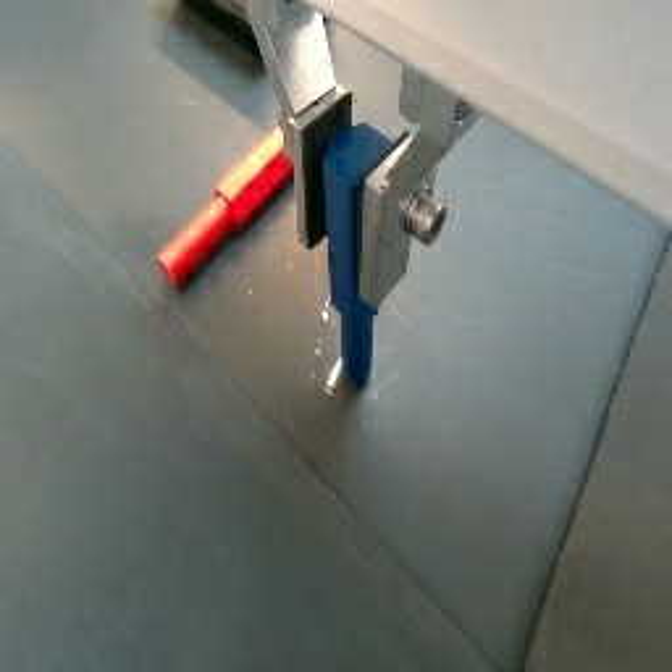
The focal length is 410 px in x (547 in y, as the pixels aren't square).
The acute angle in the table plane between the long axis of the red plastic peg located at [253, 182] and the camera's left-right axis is 50 deg.
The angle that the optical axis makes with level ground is 60 deg.
